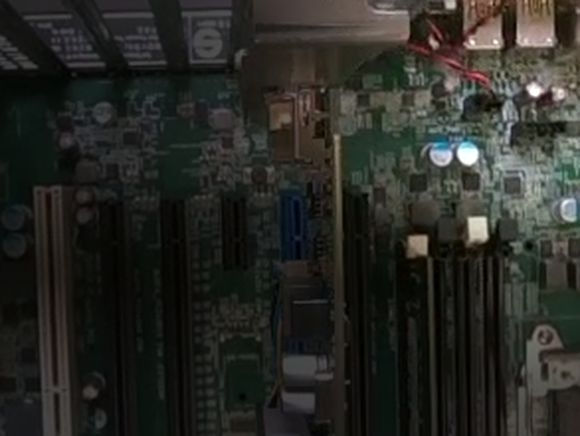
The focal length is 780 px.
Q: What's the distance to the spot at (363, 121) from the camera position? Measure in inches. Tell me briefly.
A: The spot at (363, 121) is at a depth of 10.8in.
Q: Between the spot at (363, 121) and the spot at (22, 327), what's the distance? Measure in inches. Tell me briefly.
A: The spot at (363, 121) and the spot at (22, 327) are 5.4in apart.
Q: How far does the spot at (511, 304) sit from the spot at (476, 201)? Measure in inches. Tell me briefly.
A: The segment joining the spot at (476, 201) and the spot at (511, 304) has a length of 1.5in.
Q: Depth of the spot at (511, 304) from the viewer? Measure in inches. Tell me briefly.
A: In camera coordinates, the spot at (511, 304) has a depth of 11.0in.
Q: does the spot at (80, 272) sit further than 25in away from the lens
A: nope
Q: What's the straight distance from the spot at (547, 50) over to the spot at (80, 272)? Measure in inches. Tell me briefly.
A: The spot at (547, 50) and the spot at (80, 272) sit about 6.9in from each other.
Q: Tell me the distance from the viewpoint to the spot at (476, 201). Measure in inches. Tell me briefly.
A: The z-distance from the camera to the spot at (476, 201) is 10.8in.
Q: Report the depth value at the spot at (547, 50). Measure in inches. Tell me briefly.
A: From where the picture was taken, the spot at (547, 50) is about 10.7in away.
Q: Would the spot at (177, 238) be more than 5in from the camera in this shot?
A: yep
